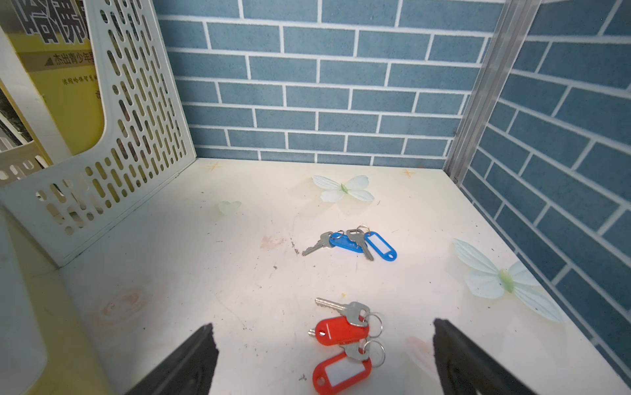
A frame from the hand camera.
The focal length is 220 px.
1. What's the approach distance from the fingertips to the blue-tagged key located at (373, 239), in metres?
0.184 m along the approach axis.
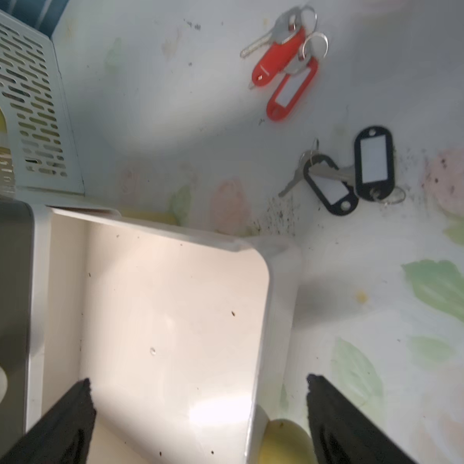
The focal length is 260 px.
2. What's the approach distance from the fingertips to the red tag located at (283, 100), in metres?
0.184 m along the approach axis.
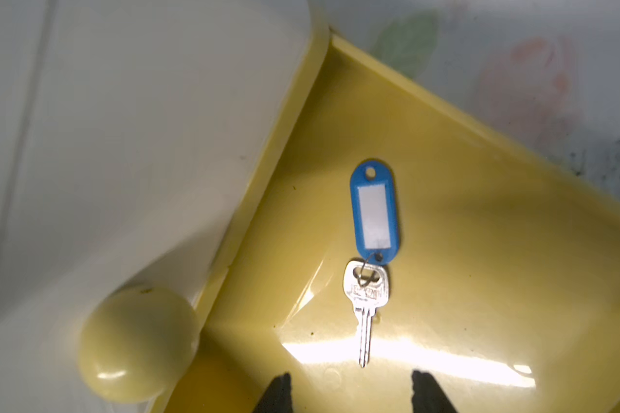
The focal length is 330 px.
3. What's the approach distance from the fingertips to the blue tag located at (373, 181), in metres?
0.091 m along the approach axis.
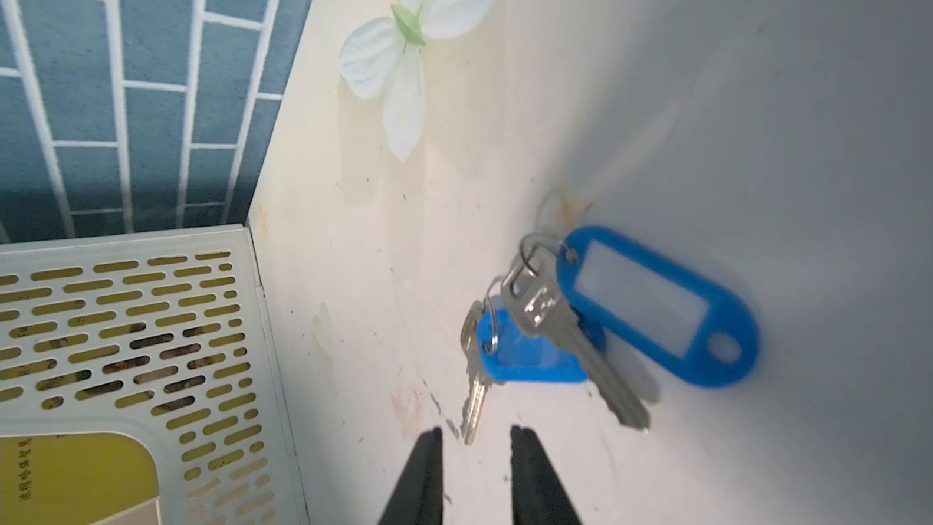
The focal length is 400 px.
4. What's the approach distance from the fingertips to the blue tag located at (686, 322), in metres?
0.011 m along the approach axis.
